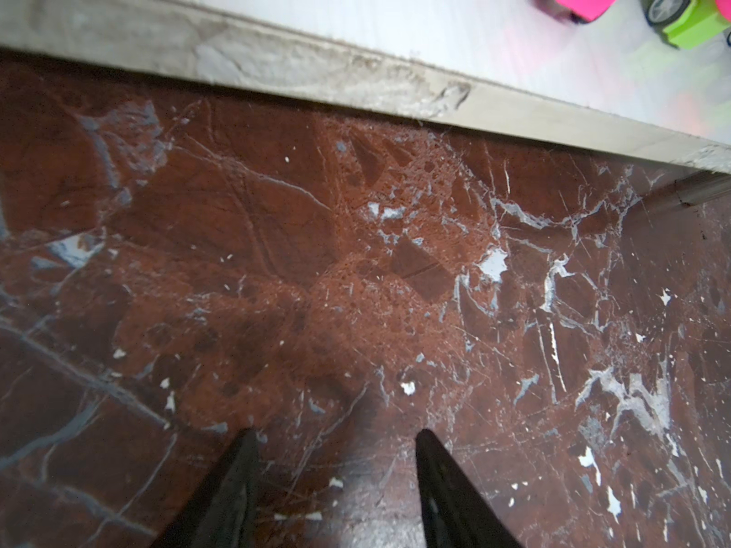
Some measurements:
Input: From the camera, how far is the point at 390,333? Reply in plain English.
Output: I'd estimate 12.9 cm.
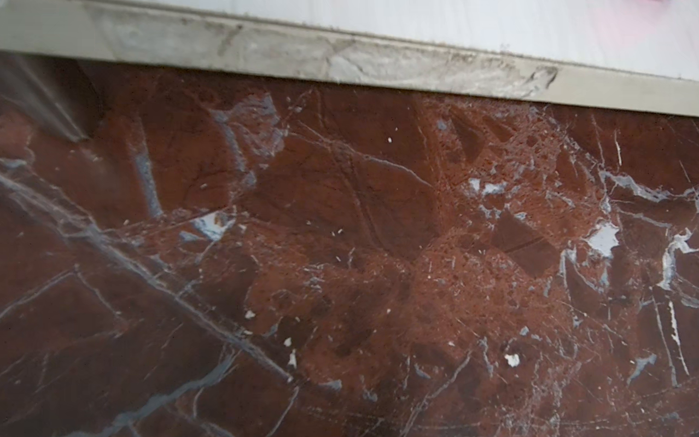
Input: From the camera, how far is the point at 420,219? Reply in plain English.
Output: I'd estimate 15.3 cm.
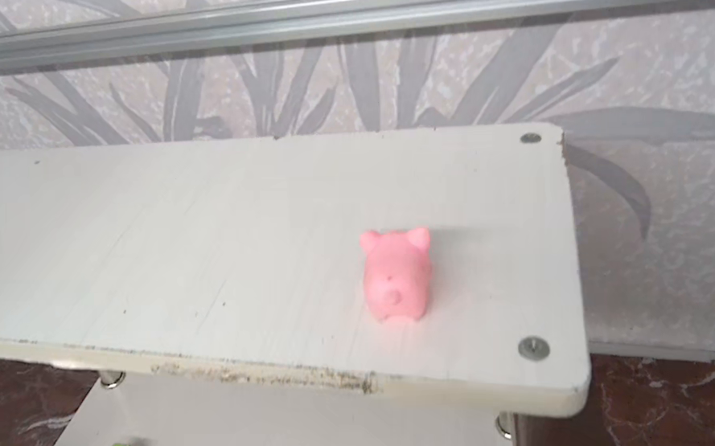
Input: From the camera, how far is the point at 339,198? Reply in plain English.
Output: I'd estimate 33.2 cm.
